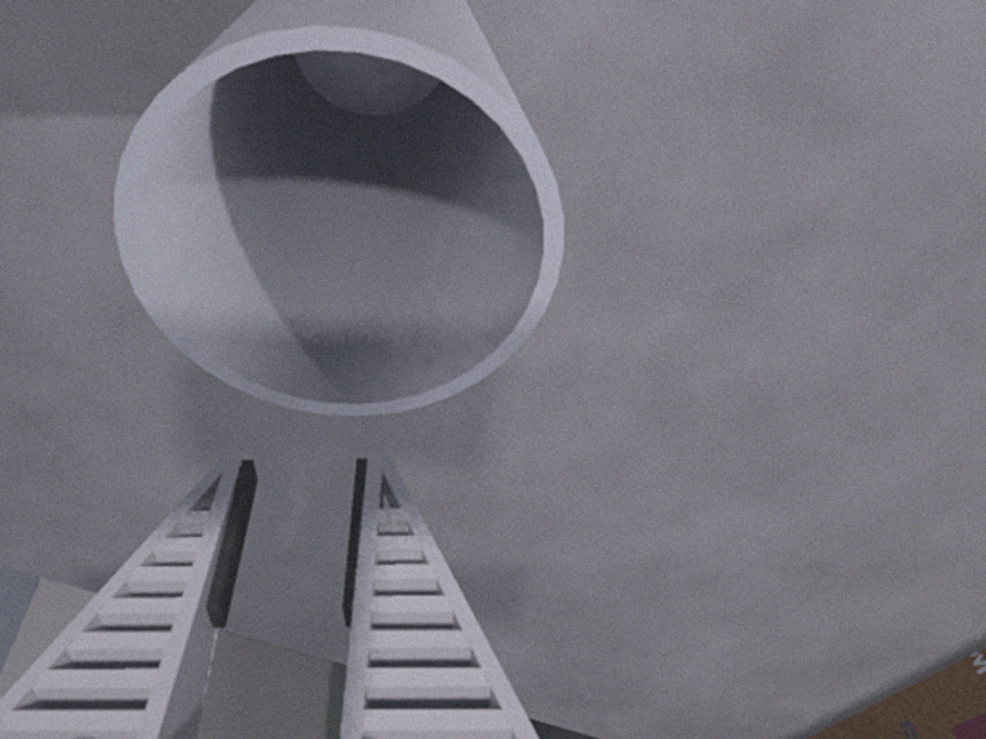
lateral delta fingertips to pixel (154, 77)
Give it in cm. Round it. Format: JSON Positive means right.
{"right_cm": -5}
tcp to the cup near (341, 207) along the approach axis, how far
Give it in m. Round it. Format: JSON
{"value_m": 0.07}
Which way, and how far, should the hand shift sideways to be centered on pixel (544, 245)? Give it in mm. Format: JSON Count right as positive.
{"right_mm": 39}
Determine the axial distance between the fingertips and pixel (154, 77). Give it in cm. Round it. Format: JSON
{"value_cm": 12}
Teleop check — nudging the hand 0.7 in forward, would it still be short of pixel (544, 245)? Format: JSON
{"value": false}
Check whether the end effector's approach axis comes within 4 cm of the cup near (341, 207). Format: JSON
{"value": true}
